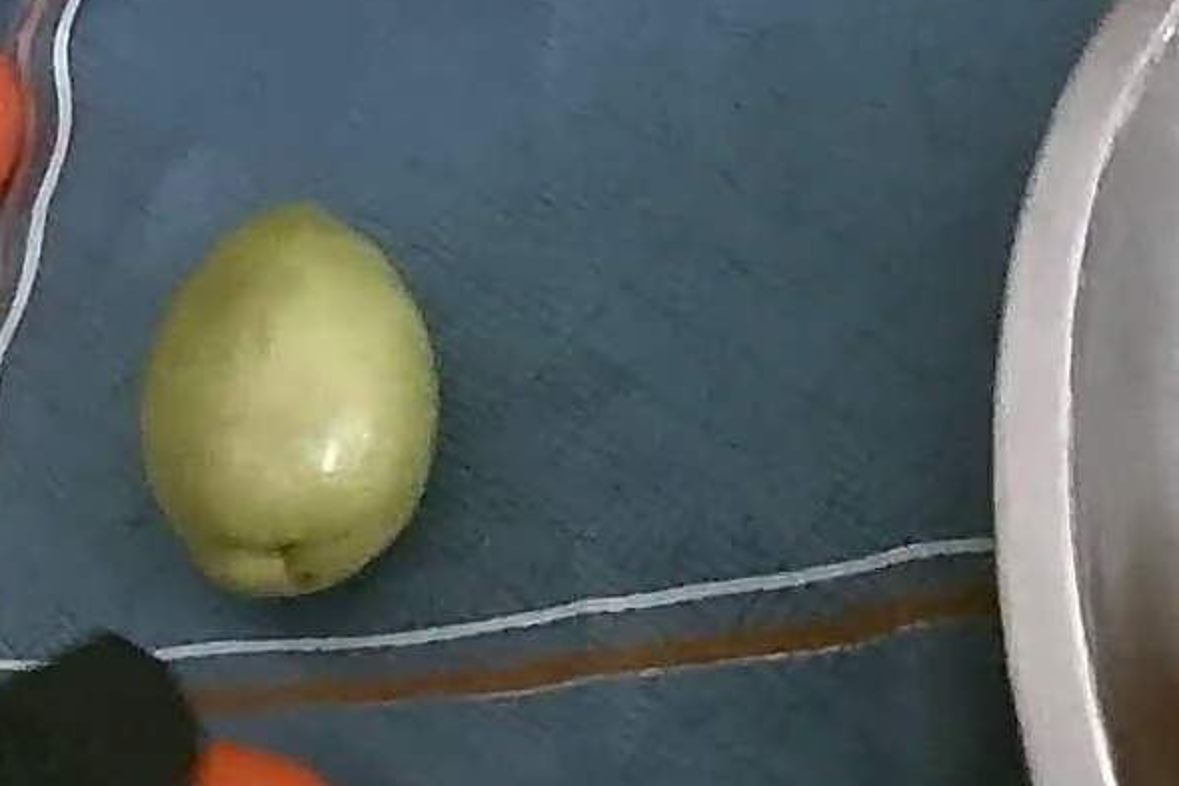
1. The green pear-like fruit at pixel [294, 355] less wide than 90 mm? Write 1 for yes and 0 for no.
1
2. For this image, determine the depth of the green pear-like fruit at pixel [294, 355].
14 cm.
